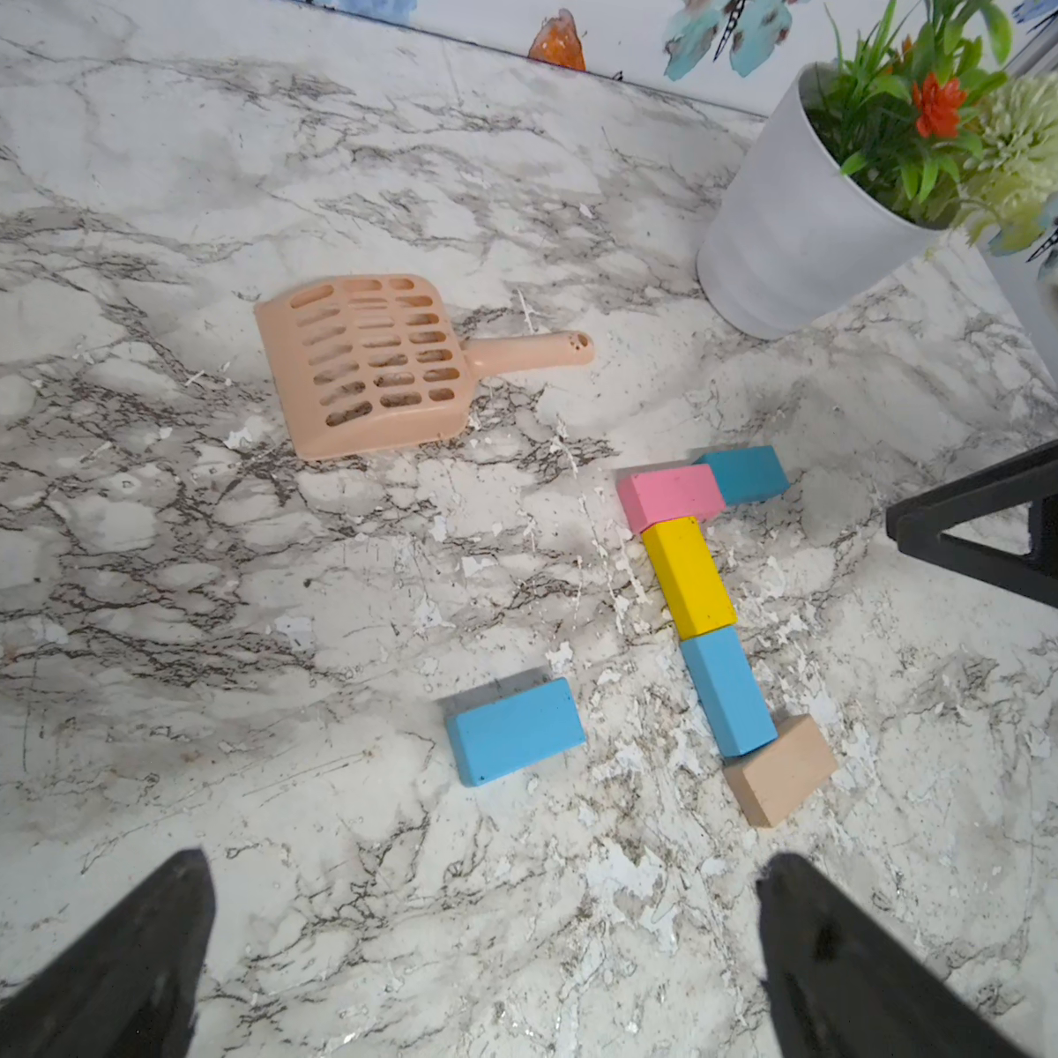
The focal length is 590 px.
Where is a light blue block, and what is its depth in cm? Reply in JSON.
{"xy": [523, 729], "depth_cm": 26.1}
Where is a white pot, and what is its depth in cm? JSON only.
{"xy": [800, 244], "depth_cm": 37.0}
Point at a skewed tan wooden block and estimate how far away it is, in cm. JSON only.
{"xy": [787, 769], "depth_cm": 30.0}
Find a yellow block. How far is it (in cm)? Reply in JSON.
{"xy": [676, 545], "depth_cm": 32.3}
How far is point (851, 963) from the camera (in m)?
0.071
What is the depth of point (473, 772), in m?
0.248
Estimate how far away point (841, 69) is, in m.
0.347
